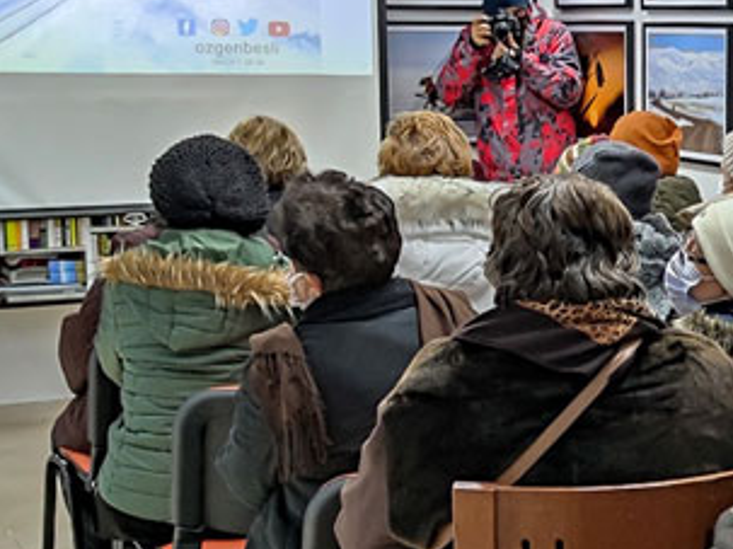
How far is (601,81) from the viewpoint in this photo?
844cm

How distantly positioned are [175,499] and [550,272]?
1240 mm

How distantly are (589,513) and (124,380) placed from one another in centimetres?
194

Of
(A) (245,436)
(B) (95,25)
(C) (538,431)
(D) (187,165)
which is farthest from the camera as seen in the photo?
(B) (95,25)

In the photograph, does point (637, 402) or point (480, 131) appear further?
point (480, 131)

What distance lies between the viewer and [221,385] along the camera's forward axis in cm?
377

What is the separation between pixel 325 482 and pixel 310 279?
0.39m

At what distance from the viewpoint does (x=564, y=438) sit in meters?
2.35

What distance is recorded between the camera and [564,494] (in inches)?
83.0

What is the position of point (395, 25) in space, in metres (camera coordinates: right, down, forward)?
(0.15, -1.25, 8.47)

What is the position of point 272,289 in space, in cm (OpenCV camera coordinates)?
(-21, 3, 375)

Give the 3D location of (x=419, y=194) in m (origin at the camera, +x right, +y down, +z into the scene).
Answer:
(0.13, -0.20, 4.17)

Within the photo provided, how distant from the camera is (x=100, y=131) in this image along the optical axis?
7.47m

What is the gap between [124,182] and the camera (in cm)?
752

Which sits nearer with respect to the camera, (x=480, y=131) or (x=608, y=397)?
(x=608, y=397)

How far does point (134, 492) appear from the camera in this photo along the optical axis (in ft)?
12.5

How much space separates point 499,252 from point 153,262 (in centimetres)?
133

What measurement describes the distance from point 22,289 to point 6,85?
0.86 meters

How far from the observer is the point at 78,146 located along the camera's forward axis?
24.4 ft

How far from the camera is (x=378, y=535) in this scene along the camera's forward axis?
8.03 feet

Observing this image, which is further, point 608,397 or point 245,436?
point 245,436

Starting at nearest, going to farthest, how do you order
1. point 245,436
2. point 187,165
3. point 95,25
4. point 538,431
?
point 538,431 → point 245,436 → point 187,165 → point 95,25

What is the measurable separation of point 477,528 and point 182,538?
149cm
